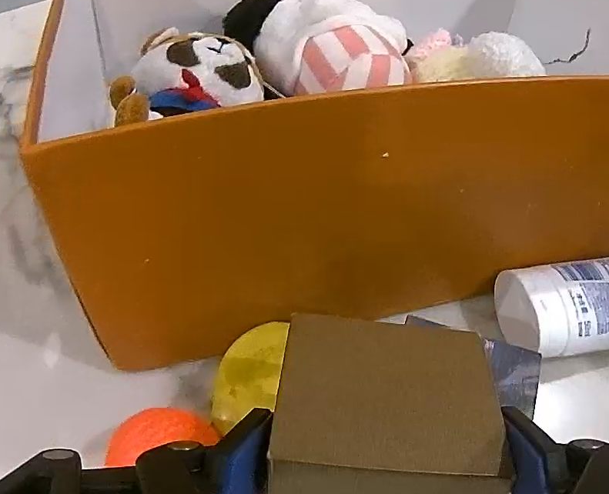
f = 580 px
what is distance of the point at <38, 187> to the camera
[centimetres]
14.6 centimetres

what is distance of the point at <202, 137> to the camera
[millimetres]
150 millimetres

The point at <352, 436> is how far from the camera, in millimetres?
120 millimetres

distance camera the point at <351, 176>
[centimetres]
17.6 centimetres

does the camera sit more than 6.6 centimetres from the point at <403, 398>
yep

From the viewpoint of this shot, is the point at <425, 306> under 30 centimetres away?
yep

